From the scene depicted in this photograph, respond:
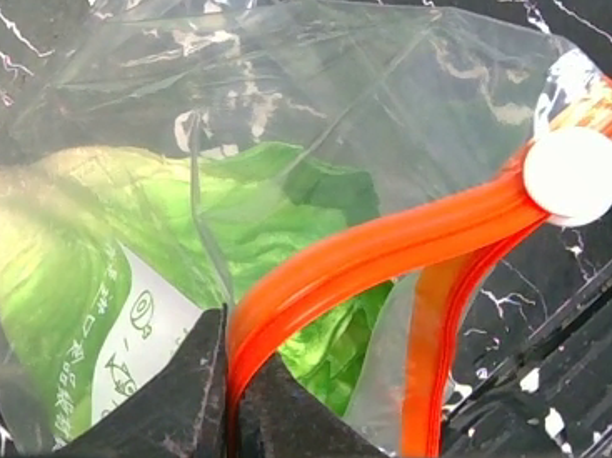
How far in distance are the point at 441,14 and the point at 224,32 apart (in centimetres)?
11.9

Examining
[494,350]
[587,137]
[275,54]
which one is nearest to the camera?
[587,137]

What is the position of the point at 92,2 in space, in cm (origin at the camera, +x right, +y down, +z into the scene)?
(-10.2, -10.8, 33.5)

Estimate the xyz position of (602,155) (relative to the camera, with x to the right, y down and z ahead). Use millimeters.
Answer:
(48, -12, 122)

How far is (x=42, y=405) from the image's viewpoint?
12.97 inches

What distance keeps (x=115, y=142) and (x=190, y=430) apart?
0.28 meters

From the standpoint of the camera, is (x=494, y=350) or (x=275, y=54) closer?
(x=275, y=54)

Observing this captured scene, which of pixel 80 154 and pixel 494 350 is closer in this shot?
pixel 80 154

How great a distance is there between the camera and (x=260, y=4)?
0.36m

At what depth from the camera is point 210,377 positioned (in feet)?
0.33

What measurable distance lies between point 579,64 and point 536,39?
0.095 ft

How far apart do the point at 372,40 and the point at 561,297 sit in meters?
0.18

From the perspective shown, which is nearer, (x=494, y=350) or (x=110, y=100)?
(x=110, y=100)

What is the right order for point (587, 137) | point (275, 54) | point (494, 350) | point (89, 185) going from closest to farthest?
point (587, 137)
point (89, 185)
point (275, 54)
point (494, 350)

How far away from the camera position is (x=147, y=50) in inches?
13.66

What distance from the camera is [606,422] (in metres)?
0.43

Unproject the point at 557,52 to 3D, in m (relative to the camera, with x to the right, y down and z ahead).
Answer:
(0.139, -0.099, 0.416)

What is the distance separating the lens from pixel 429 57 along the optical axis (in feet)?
1.29

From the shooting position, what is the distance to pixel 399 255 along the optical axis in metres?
0.12

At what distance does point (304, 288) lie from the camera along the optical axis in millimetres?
115

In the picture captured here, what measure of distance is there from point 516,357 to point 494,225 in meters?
0.31

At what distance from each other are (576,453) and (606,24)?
0.25 m

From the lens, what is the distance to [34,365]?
0.33 metres
